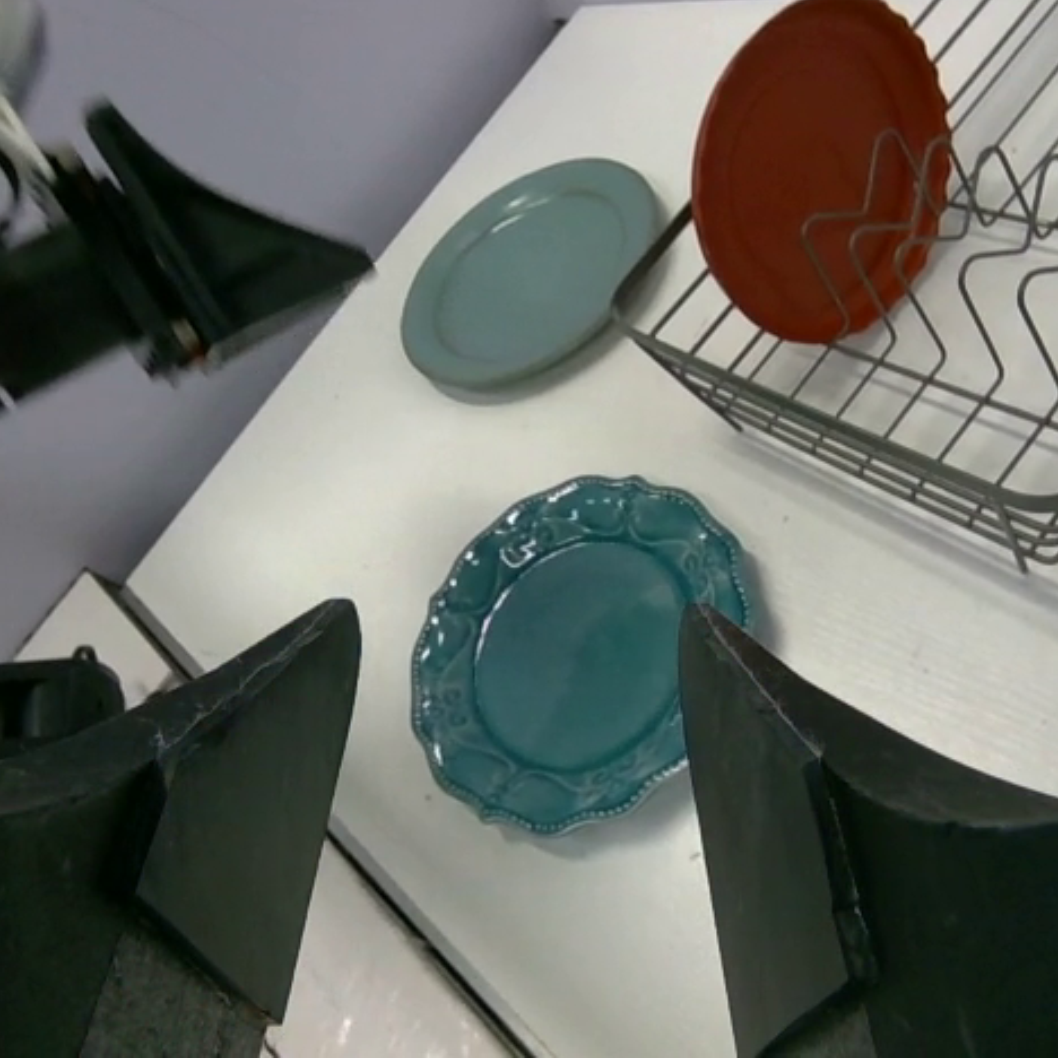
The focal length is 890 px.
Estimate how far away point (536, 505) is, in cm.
53.8
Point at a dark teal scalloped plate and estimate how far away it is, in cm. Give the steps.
Location: (545, 652)
Opposite edges: (494, 821), (649, 484)
Apparent size = sqrt((649 - 494)^2 + (821 - 484)^2) = 371 px
Physical size ≈ 20.0 cm
Depth = focal length * physical size / apparent size = 890 * 20.0 / 371 = 48.0 cm
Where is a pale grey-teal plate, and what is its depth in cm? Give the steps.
Location: (516, 283)
Opposite edges: (421, 370), (641, 178)
Apparent size = sqrt((641 - 421)^2 + (370 - 178)^2) = 292 px
Physical size ≈ 21.7 cm
Depth = focal length * physical size / apparent size = 890 * 21.7 / 292 = 66.1 cm
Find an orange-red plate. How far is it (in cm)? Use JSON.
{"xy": [833, 80], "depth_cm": 45.7}
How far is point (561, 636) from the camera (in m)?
0.501
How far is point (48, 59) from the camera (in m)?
0.643
